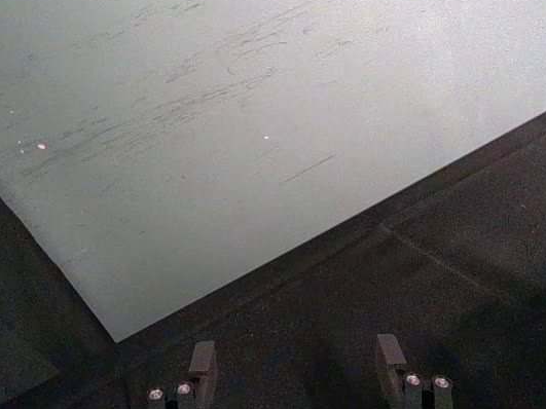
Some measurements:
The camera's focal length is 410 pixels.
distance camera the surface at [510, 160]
43.1 cm.
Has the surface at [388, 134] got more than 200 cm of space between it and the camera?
No.
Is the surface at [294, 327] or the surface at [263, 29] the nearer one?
The surface at [294, 327].
